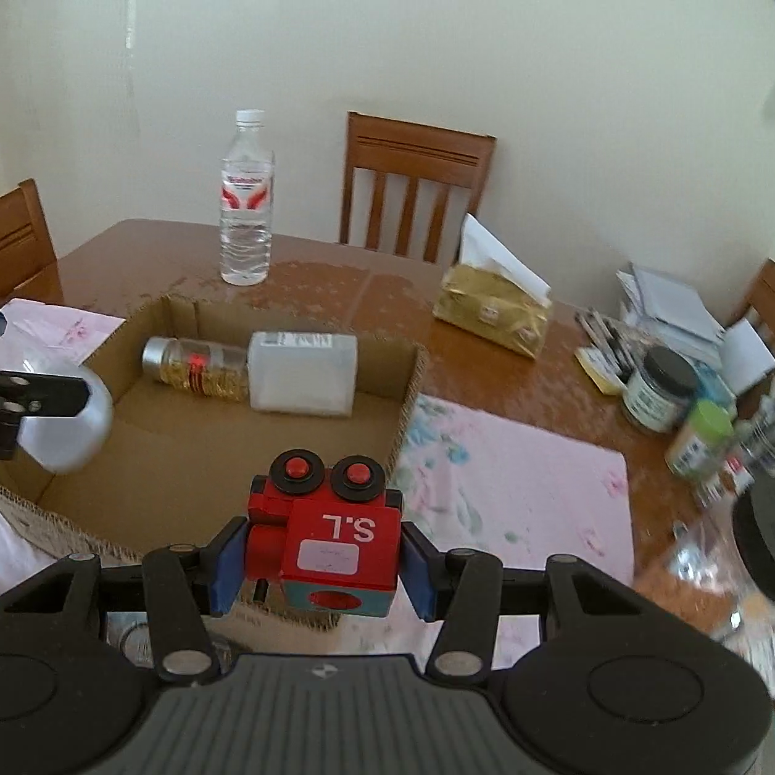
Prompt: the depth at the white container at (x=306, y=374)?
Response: About 35.2 centimeters from the camera.

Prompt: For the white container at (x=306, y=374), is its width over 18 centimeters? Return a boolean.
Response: False

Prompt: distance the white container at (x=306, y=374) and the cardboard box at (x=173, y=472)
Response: The distance is about 12.6 centimeters.

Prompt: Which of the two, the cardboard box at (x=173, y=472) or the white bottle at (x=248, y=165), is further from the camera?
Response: I'd go with the white bottle.

